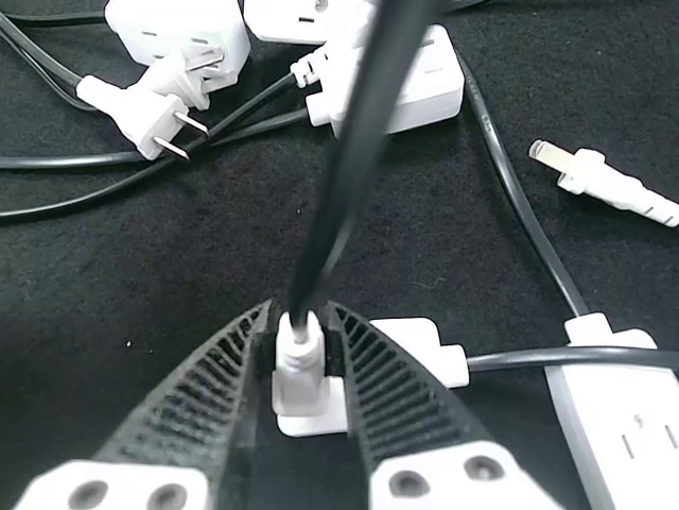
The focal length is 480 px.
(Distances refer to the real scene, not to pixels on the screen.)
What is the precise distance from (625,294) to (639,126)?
67mm

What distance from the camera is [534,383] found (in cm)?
15.2

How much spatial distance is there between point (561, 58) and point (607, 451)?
0.481ft

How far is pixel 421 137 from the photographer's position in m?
0.18

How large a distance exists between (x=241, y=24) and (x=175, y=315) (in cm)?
11.2

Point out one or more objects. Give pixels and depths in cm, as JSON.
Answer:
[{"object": "white plug", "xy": [299, 372], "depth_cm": 11.8}, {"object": "worktop", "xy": [107, 299], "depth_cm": 17.0}, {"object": "slim plug", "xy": [605, 184], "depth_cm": 15.8}]

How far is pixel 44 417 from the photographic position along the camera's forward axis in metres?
0.16

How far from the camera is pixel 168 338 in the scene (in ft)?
0.54

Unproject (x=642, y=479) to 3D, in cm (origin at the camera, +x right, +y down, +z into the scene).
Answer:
(7.9, 5.9, 12.2)

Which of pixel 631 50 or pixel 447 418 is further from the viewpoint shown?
pixel 631 50

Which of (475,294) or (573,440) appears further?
(475,294)

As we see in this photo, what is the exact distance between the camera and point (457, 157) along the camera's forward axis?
18.1 cm

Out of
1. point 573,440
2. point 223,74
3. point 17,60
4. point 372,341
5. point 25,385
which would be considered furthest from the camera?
point 17,60

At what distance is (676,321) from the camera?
157 mm

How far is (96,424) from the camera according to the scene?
0.512 feet

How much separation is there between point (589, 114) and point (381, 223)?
0.299 ft

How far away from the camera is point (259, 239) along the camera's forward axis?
0.17 m

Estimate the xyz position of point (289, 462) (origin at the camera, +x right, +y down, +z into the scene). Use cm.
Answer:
(-1.4, 6.6, 14.8)
